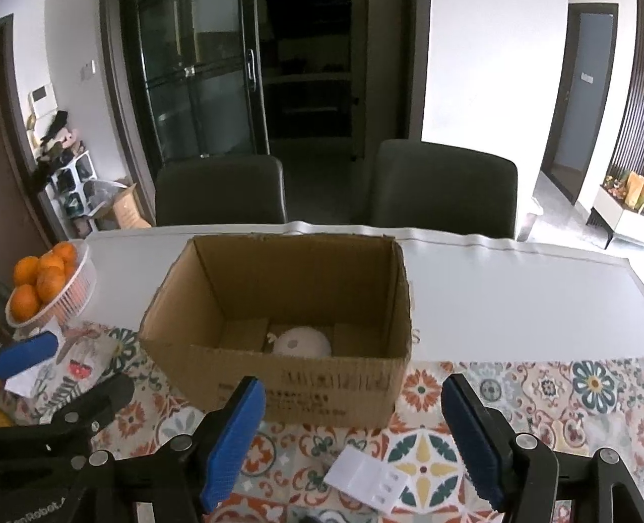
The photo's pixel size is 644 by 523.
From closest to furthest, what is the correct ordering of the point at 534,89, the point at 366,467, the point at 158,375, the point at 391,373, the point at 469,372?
the point at 391,373 < the point at 366,467 < the point at 469,372 < the point at 158,375 < the point at 534,89

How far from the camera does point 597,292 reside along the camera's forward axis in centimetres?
42.5

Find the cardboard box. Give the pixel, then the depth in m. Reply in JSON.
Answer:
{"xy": [296, 390], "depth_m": 0.246}

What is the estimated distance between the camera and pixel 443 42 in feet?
3.099

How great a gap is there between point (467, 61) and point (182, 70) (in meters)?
1.330

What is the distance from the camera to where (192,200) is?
2.297 feet

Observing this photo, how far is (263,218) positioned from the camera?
671 millimetres

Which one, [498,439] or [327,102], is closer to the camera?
[498,439]

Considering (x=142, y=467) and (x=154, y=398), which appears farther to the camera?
(x=154, y=398)

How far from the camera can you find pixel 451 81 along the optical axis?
104.8 centimetres

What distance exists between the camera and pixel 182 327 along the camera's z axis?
0.314 meters

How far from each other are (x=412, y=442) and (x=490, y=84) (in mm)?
1343

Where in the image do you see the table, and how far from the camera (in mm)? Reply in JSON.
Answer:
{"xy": [523, 295], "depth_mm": 437}

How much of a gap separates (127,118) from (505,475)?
194.0 cm

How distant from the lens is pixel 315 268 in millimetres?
349

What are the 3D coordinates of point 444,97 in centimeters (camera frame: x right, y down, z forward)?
(48.8, -70.5, 110.2)

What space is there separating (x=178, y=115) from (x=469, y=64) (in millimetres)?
1431

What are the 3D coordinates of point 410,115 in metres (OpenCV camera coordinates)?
(0.358, -0.634, 1.180)

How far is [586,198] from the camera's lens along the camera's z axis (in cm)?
198.3
